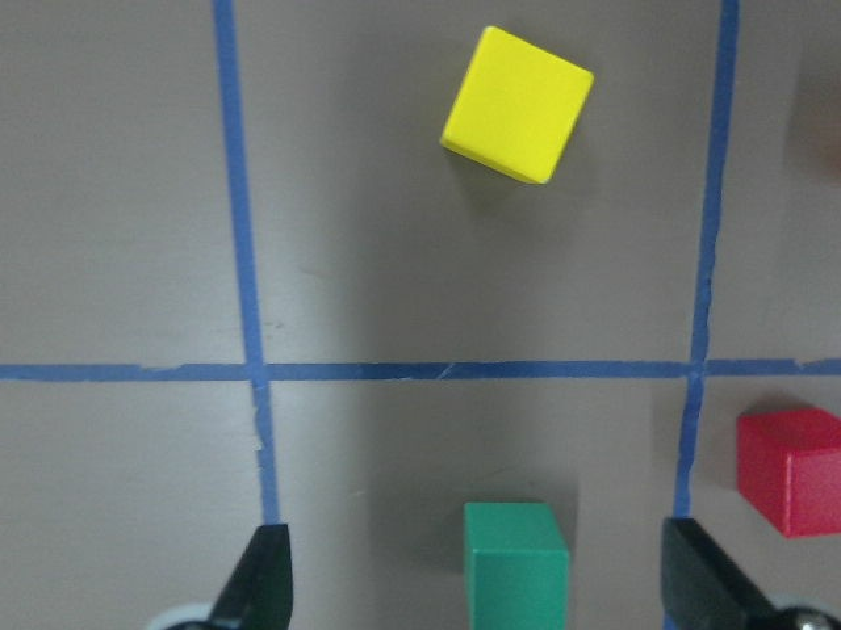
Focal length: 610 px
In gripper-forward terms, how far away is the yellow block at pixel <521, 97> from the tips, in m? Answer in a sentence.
The forward distance from the fingertips along the tool axis to the yellow block at pixel <521, 97> is 0.114m.
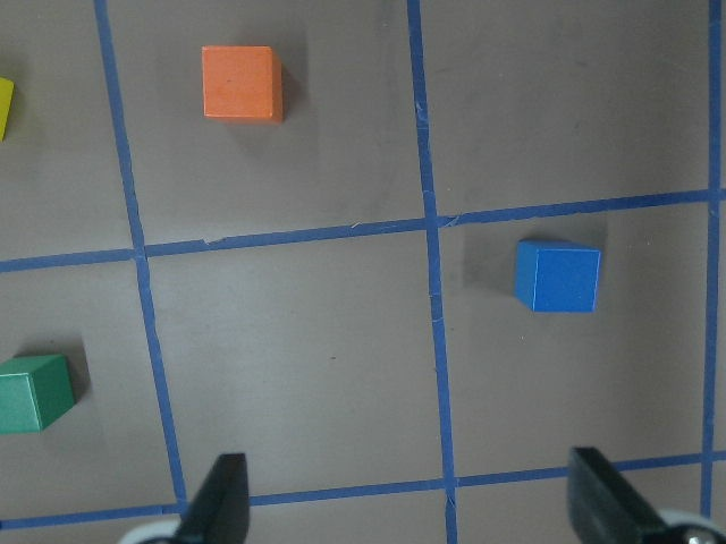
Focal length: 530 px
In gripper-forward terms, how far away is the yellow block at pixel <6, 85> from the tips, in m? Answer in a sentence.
The forward distance from the fingertips along the tool axis to the yellow block at pixel <6, 85> is 0.266m.
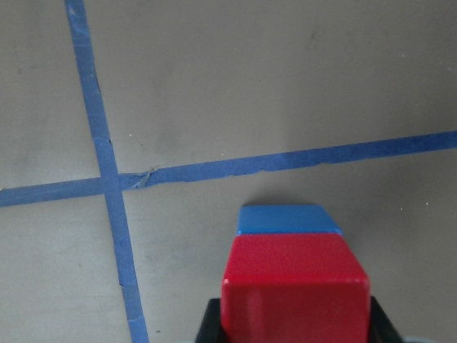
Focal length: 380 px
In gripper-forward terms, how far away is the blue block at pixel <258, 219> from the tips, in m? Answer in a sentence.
The forward distance from the fingertips along the tool axis to the blue block at pixel <258, 219> is 0.038m.
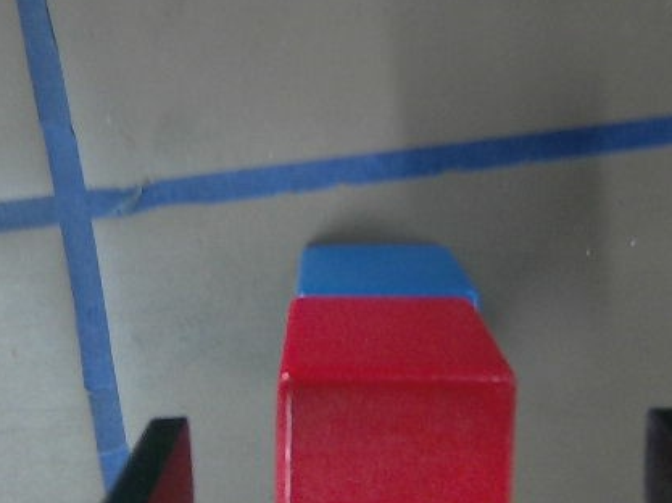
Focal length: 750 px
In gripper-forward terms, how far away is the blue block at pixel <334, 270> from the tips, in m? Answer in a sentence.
The forward distance from the fingertips along the tool axis to the blue block at pixel <334, 270> is 0.060m.
